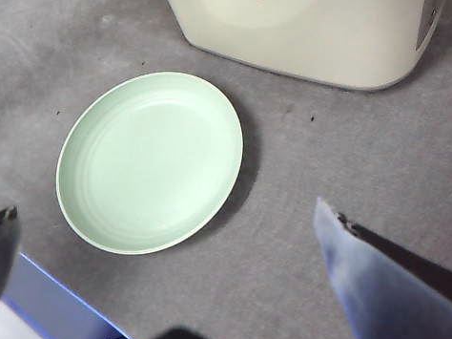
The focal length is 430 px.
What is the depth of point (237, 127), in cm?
40.6
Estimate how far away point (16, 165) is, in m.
0.511
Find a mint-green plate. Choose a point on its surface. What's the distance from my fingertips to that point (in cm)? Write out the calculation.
Where the fingertips would meet: at (172, 218), depth: about 13.4 cm
Mint-green plate: at (149, 164), depth: about 44.4 cm
Forward = object depth - fingertip depth = 44.4 - 13.4 = 31.0 cm
Right of the fingertips: about -2.4 cm
Down from the fingertips: about 0.5 cm
Straight-line distance = sqrt(forward^2 + right^2 + down^2) = sqrt(31.0^2 + (-2.4)^2 + 0.5^2) = 31.1 cm
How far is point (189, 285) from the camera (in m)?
0.376
